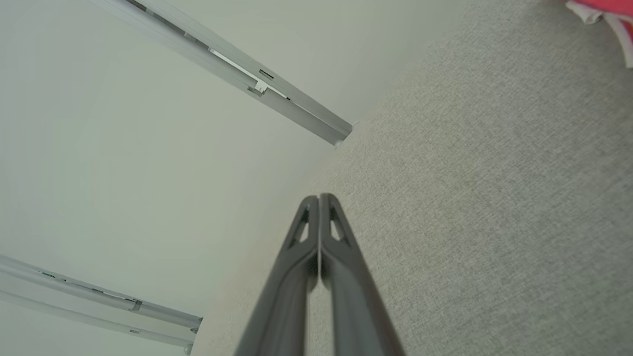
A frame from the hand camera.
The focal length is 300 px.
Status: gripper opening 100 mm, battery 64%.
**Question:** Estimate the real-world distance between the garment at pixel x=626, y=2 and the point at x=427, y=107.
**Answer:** about 15.7 centimetres

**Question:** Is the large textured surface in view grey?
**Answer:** Yes, the textured surface is grey.

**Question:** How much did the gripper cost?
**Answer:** Can't tell from the photo.

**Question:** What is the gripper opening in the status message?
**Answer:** 100 mm

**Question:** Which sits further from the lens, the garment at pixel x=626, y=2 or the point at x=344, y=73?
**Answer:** the point at x=344, y=73

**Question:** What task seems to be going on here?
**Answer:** The gripper may be about to handle the red and white cloth, though it isn't holding it yet.

